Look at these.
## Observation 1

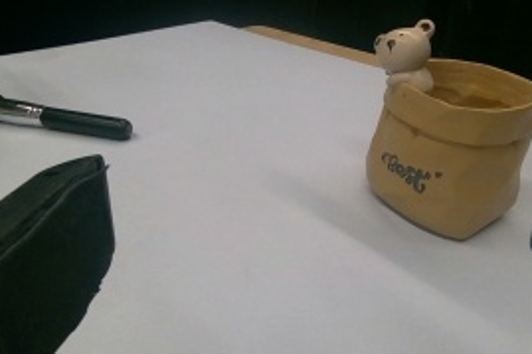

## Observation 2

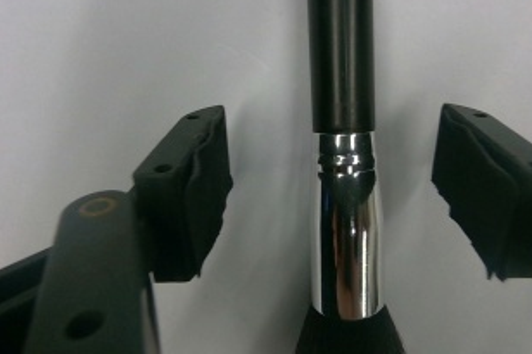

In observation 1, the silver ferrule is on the left.
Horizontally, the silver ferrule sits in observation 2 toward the right.
